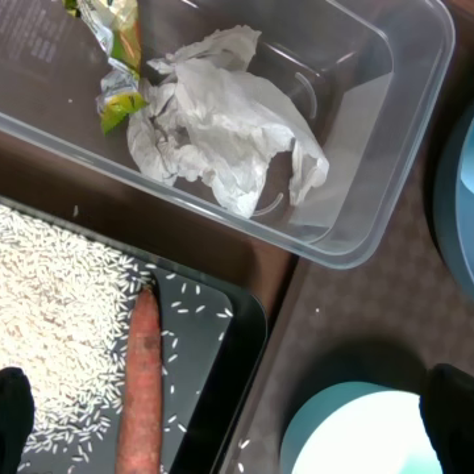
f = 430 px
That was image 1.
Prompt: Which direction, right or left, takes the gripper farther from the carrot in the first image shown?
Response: Right

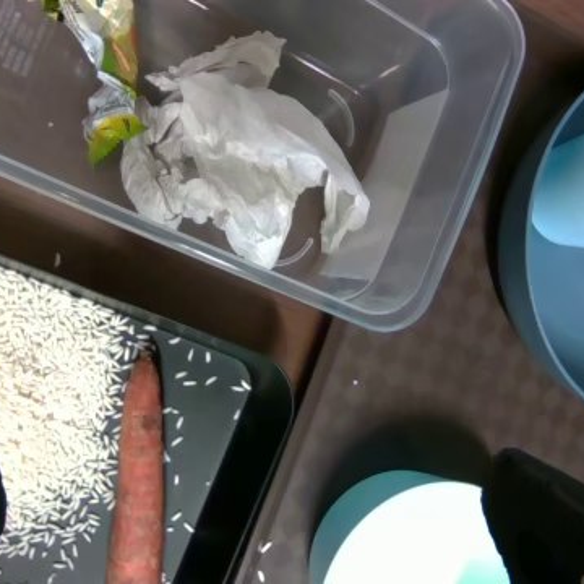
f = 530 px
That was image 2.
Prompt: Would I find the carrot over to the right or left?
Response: Left

